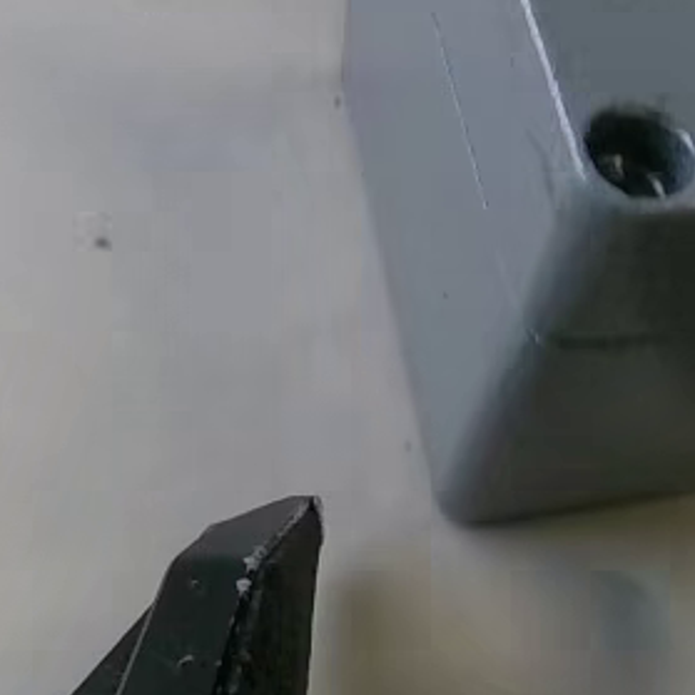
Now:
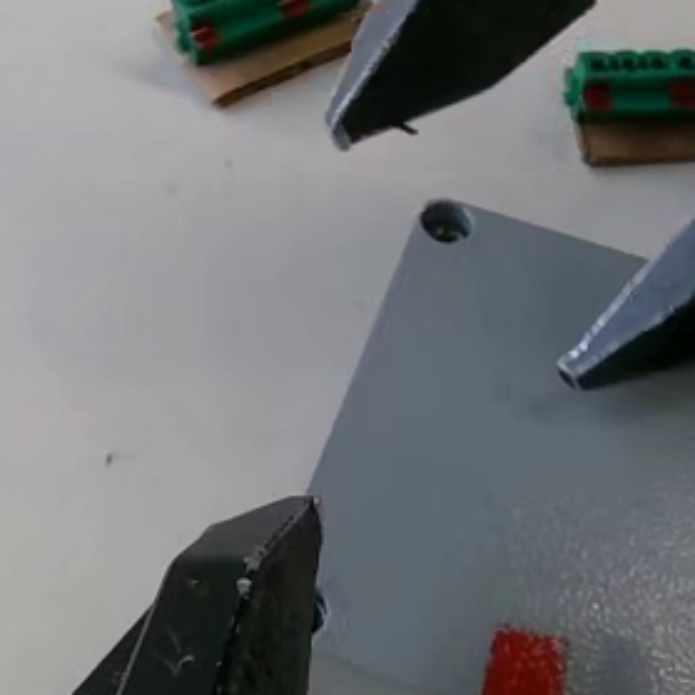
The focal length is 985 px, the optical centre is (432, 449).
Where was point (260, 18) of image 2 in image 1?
out of view
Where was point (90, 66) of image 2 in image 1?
out of view
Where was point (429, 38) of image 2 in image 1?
out of view
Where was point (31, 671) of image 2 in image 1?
[1, 185]
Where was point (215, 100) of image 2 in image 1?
out of view
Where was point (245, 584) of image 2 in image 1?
on the gripper
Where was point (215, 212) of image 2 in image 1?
out of view
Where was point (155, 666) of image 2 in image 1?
on the gripper
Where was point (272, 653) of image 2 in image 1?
on the gripper
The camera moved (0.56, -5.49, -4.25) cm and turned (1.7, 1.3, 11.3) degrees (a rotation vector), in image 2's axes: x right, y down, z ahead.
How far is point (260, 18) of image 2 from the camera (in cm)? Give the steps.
Same point in image 1: out of view, so can't triangulate
Estimated depth ≈ 22.4 cm
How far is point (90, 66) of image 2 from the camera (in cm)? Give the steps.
Same point in image 1: out of view, so can't triangulate
Estimated depth ≈ 22.8 cm
